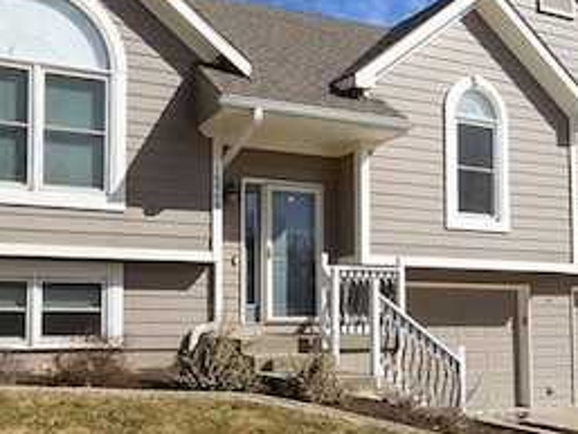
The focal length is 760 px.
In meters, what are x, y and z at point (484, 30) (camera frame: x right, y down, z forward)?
(3.11, -2.95, 12.59)

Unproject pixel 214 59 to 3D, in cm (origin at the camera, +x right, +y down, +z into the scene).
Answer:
(-98, -202, 1001)

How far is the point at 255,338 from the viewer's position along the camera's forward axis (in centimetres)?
946

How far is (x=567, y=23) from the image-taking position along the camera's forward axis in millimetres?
14285

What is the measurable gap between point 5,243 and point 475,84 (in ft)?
25.1

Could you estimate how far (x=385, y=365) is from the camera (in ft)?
30.3

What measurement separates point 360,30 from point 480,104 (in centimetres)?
308

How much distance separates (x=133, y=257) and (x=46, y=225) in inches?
43.1

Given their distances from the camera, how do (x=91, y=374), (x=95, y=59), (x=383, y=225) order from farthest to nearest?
1. (x=383, y=225)
2. (x=95, y=59)
3. (x=91, y=374)

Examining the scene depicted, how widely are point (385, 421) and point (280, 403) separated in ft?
3.30

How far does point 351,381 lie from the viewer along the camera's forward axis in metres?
8.58

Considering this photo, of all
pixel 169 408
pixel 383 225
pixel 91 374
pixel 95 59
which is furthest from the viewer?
pixel 383 225

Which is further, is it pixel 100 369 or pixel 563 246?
pixel 563 246

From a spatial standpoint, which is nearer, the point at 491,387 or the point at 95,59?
the point at 95,59

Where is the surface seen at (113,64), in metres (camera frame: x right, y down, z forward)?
(-2.16, -1.86, 9.39)

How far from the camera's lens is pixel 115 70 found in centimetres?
939

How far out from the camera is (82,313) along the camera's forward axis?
9073 millimetres

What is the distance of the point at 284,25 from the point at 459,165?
3834 mm

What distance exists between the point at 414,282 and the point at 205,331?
12.9ft

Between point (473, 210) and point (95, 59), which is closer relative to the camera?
point (95, 59)

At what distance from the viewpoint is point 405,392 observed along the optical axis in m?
8.98

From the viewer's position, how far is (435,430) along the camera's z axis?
7286mm

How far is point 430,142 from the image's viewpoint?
11.8 m
